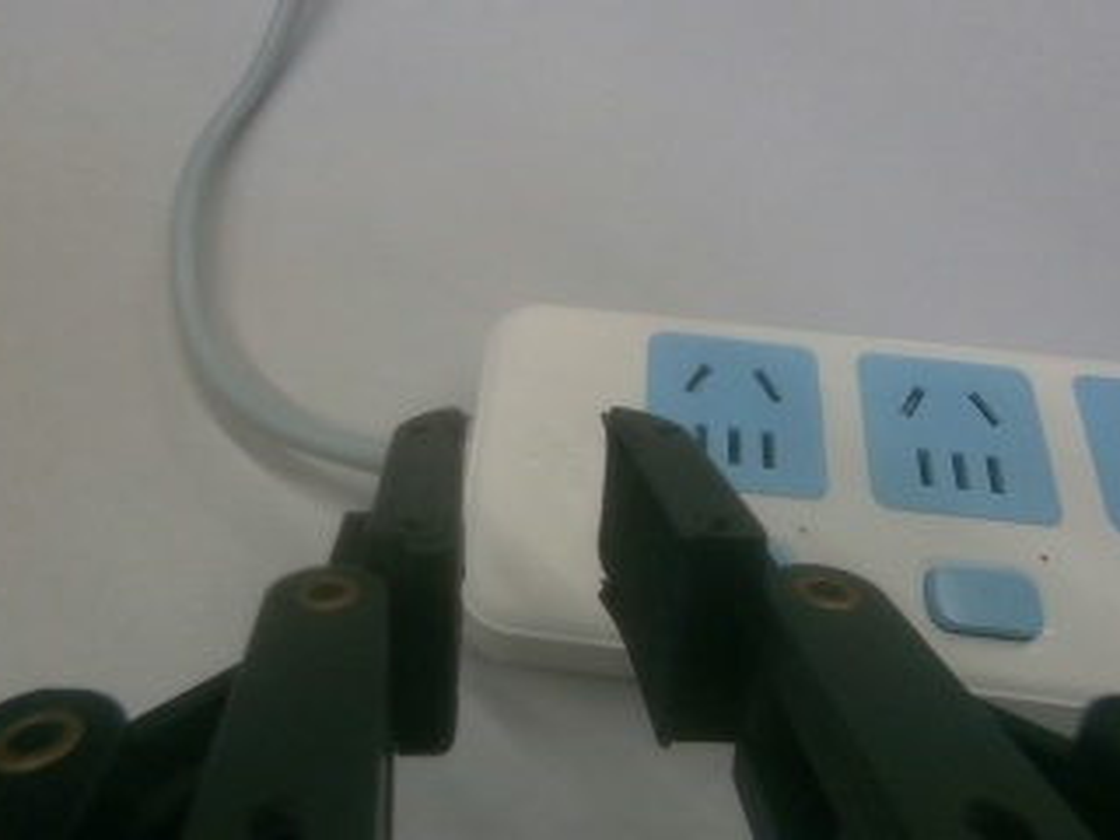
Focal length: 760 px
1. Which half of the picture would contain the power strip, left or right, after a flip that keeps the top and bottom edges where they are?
left
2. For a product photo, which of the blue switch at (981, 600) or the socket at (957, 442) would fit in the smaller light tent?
the blue switch
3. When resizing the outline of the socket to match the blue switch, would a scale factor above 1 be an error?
yes
